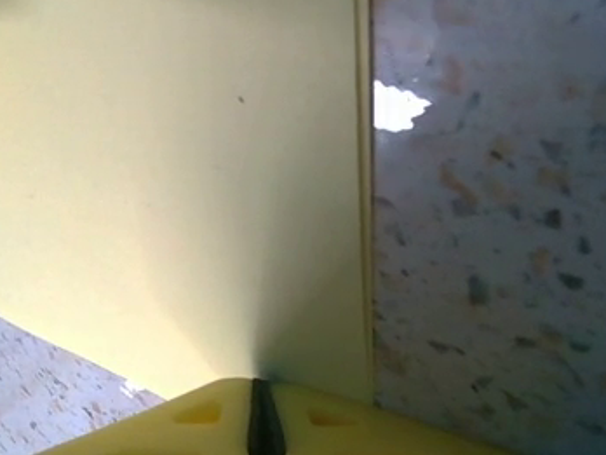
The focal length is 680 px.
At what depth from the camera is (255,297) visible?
86 mm

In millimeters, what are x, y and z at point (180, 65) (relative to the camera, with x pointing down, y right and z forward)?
(-18, -13, 72)

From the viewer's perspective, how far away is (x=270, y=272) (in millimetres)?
81

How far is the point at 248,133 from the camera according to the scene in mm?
72

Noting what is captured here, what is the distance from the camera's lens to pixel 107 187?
9.3 cm

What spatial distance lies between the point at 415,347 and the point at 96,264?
0.181ft

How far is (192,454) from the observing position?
0.07 meters

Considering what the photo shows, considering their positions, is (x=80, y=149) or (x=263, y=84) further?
(x=80, y=149)

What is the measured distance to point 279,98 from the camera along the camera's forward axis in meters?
0.07

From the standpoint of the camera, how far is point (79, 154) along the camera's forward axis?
0.305 feet

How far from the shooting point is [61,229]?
10.7cm

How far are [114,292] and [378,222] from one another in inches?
2.17

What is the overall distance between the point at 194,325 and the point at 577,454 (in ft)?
0.17

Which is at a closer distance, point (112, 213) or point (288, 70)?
point (288, 70)

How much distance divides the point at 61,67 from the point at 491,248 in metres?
0.06

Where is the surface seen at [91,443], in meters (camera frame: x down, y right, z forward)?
(0.022, -0.022, 0.072)

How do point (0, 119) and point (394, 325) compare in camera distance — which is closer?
point (394, 325)

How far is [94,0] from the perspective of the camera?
75mm

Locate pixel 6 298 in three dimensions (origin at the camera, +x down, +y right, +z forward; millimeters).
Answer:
(14, -60, 136)

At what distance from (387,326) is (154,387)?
0.181 feet

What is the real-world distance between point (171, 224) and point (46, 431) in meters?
0.10
